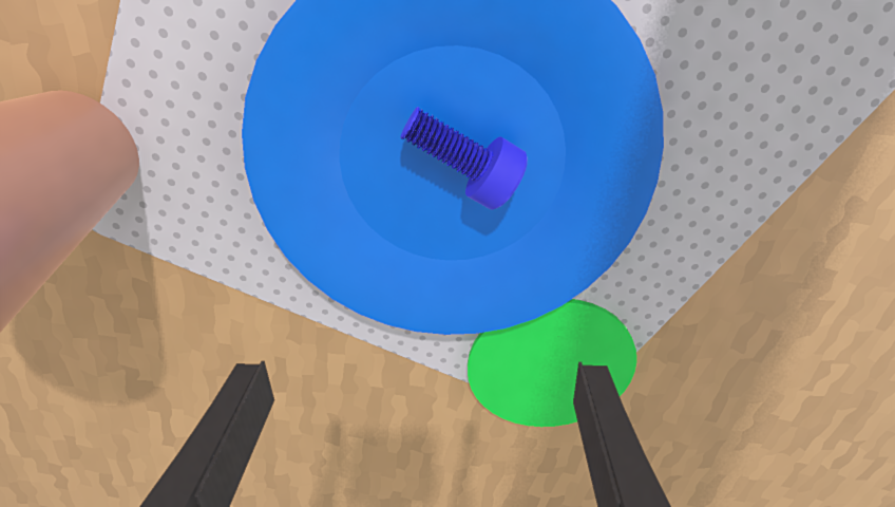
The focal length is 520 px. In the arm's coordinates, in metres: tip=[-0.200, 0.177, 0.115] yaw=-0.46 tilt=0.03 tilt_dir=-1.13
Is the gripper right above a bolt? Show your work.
Bolt: at (471, 158)
Where the gripper would land: (436, 141)
Gap right in the image ≈ 0.015 m
Gap up in the image ≈ -0.001 m
Image right, in the arm's axes = (cos(yaw), sin(yaw)) = (cos(-0.46), sin(-0.46)) = (0.896, -0.444)
Image up, in the arm's axes = (-sin(yaw), cos(yaw)) = (0.444, 0.896)
Move = gap right * image right + gap up * image up = 0.015 * (0.896, -0.444) + (-0.001) * (0.444, 0.896) = (0.013, -0.008) m
New position = tip + move = (-0.200, 0.177) + (0.013, -0.008) = (-0.187, 0.169) m
Length of the move = sqrt(0.013^2 + (-0.008)^2) = 0.015 m
Lined up (within 0.02 m)? 0.015 < 0.02, so yes
